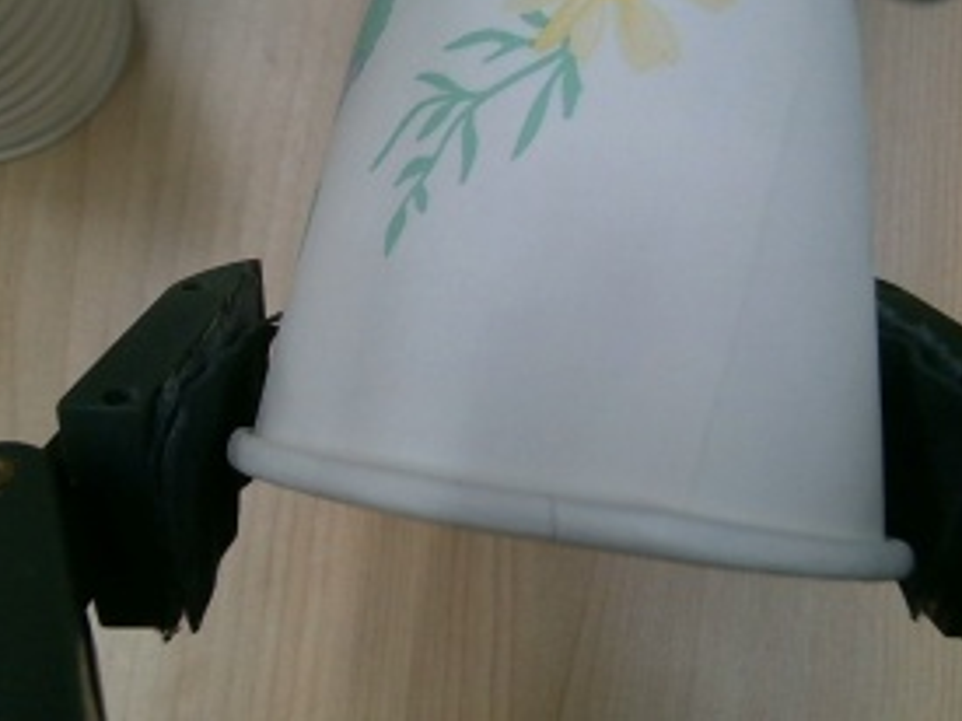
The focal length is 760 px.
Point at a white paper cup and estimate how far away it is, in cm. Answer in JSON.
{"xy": [575, 355], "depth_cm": 6.3}
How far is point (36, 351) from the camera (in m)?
0.173
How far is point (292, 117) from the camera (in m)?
0.183
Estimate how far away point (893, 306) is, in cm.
8.7
